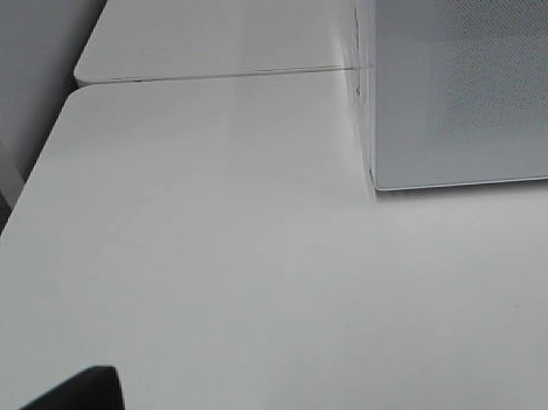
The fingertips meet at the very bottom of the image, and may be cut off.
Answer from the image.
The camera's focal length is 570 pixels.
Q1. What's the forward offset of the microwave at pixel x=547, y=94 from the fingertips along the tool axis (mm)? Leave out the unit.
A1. 377

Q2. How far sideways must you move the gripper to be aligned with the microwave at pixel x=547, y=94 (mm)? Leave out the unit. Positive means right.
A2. 158

